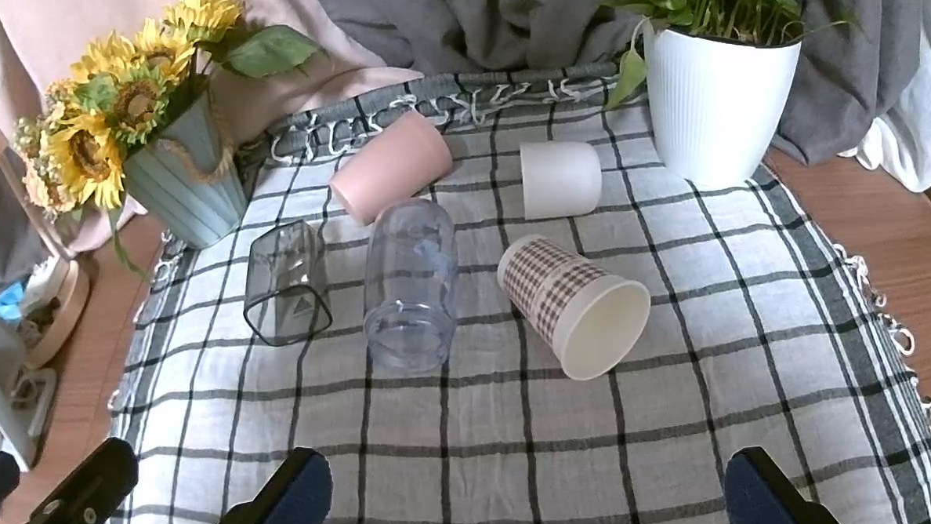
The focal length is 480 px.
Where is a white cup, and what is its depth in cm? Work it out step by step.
Location: (562, 180)
Endpoints: (522, 182), (602, 175)
Apparent span = sqrt((602 - 522)^2 + (182 - 175)^2) = 80 px
True span: about 6.6 cm
Depth = focal length * true span / apparent span = 480 * 6.6 / 80 = 39.6 cm
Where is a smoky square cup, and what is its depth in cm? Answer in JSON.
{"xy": [285, 283], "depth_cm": 33.6}
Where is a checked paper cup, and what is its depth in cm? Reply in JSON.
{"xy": [574, 303], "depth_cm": 28.3}
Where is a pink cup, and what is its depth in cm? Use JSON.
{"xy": [391, 167], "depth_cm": 41.6}
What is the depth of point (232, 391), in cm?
34.8
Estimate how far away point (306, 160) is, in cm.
53.6
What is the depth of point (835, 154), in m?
0.425
